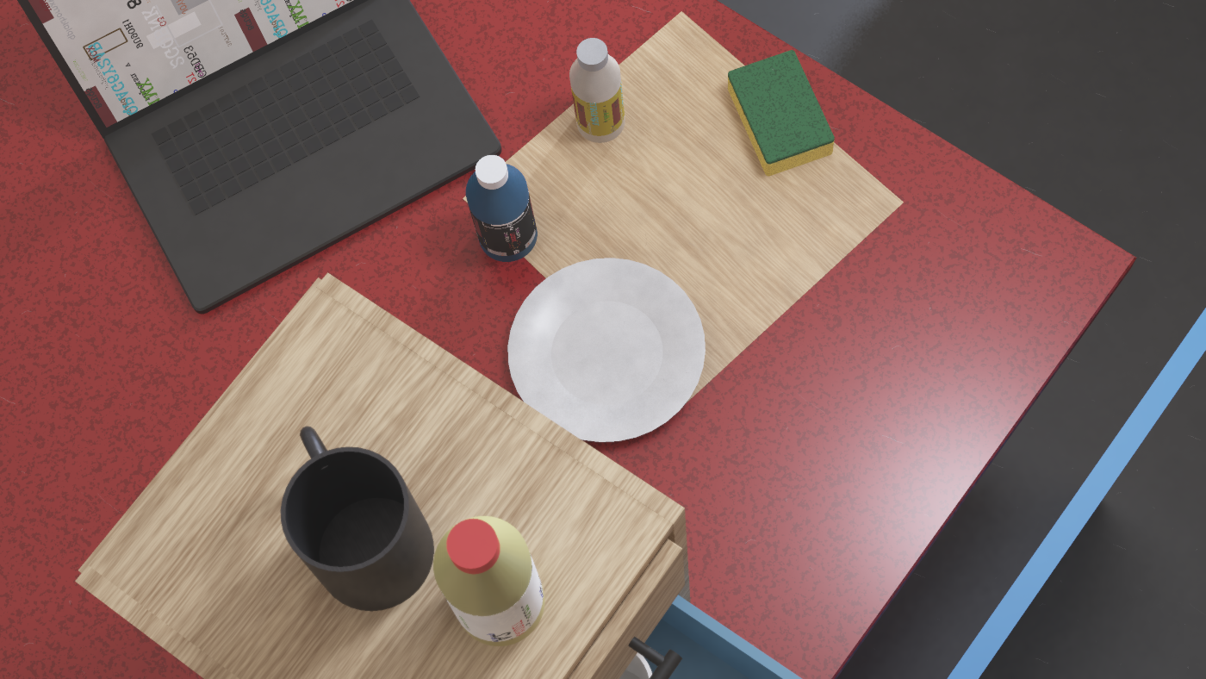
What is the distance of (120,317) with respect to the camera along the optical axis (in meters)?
1.789

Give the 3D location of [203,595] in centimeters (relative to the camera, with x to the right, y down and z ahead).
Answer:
(-26.6, 17.0, 117.1)

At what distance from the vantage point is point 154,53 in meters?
1.820

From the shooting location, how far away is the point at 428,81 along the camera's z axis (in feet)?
6.092

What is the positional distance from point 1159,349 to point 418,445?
1484 mm

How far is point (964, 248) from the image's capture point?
1761mm

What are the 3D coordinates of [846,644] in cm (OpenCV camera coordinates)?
(22.4, 28.1, 162.1)

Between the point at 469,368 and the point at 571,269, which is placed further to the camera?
the point at 571,269

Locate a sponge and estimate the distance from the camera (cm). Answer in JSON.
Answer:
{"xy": [780, 113], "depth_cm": 179.3}

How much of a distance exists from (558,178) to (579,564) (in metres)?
0.726

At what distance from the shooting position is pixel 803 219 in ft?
5.852

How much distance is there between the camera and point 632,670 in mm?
1355

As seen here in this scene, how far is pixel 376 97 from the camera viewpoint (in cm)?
185.2

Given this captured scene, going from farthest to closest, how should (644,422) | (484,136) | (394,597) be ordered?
1. (484,136)
2. (644,422)
3. (394,597)

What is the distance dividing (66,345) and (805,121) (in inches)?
30.74

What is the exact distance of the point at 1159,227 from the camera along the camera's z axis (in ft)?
8.072

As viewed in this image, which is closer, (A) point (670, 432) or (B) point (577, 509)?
(B) point (577, 509)

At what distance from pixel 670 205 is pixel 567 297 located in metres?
0.148

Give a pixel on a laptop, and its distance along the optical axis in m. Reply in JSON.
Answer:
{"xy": [264, 122], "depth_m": 1.849}
